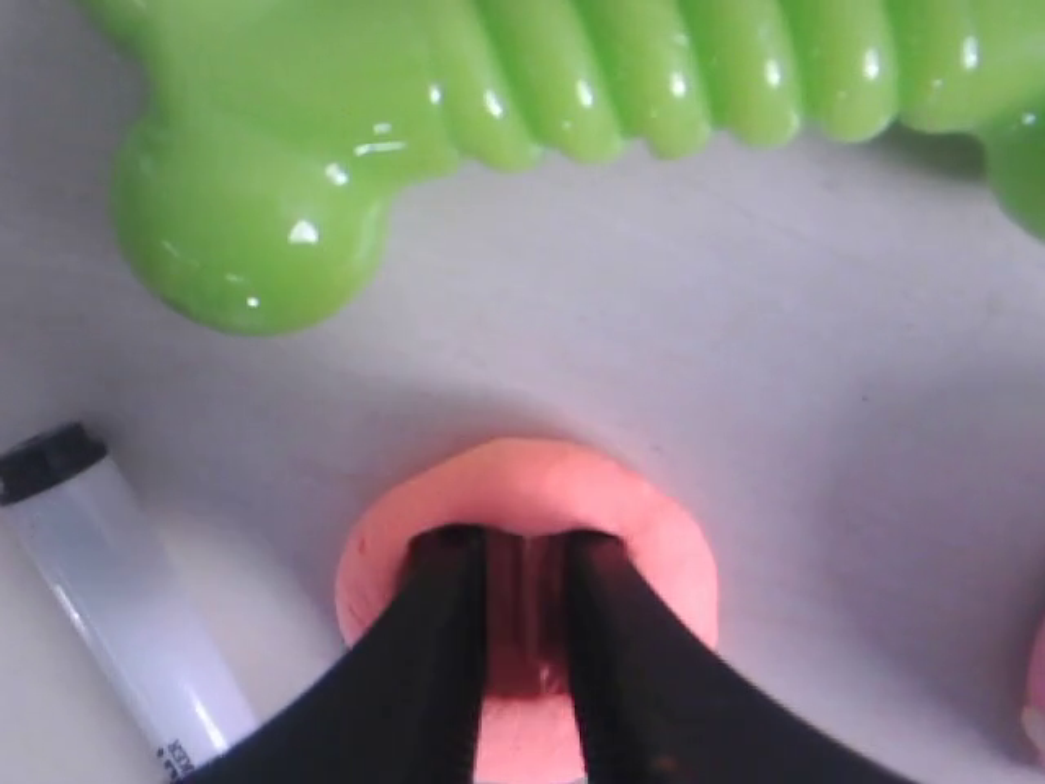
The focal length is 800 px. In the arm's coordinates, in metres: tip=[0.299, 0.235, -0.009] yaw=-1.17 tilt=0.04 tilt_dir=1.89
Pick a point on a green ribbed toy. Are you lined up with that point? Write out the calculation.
Green ribbed toy: at (296, 113)
Spot straight below the gripper: (530, 586)
Error right in the picture ≈ -0.027 m
Error up in the picture ≈ 0.068 m
Picture right, in the arm's axes = (cos(yaw), sin(yaw)) = (cos(-1.17), sin(-1.17)) = (0.390, -0.921)
Picture up, in the arm's axes = (-sin(yaw), cos(yaw)) = (0.921, 0.390)
Move = error right * picture right + error up * picture up = -0.027 * (0.390, -0.921) + 0.068 * (0.921, 0.390) = (0.052, 0.051) m
Goal = tip + move = (0.299, 0.235) + (0.052, 0.051) = (0.351, 0.286) m
Length of the move = sqrt(0.052^2 + 0.051^2) = 0.073 m
Lined up (within 0.02 m)? 0.073 >= 0.02, so no
